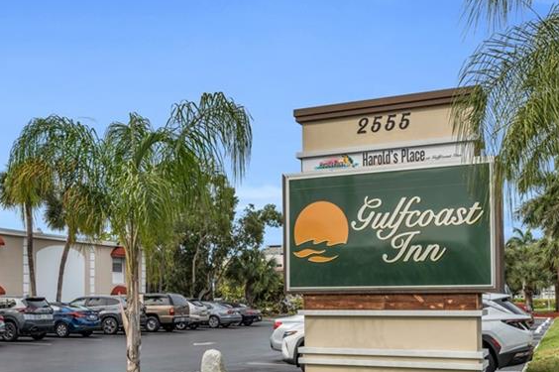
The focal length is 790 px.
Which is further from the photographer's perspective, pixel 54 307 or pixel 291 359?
pixel 54 307

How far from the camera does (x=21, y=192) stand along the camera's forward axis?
11.8 m

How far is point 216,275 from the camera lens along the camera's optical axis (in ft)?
176

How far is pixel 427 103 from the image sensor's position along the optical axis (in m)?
12.6

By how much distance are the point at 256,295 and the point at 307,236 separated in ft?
143

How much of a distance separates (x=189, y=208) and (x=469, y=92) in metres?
4.38

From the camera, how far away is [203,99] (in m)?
11.8

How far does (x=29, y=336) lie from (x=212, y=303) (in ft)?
38.7

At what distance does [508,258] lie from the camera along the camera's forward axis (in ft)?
232

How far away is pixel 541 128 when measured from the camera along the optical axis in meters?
10.3

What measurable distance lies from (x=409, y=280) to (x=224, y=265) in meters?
42.1

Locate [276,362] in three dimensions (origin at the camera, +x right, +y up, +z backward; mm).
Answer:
(-82, -4182, -18568)

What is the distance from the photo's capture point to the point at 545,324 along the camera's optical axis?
36273 millimetres

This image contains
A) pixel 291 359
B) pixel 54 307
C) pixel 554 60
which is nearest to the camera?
pixel 554 60

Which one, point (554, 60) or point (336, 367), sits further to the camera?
point (336, 367)

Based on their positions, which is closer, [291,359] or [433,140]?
[433,140]

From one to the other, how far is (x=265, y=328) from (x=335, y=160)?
2635 cm

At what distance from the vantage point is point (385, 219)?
40.8 feet

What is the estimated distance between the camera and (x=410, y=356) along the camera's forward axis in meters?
12.0

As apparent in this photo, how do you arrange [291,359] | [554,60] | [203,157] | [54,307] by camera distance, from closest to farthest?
[554,60], [203,157], [291,359], [54,307]

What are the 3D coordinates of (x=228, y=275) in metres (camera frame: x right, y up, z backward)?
(-3.52, -6.15, -53.99)

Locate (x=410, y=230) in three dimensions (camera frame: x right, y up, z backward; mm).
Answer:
(1993, -689, -12263)

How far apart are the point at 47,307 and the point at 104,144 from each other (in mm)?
18181
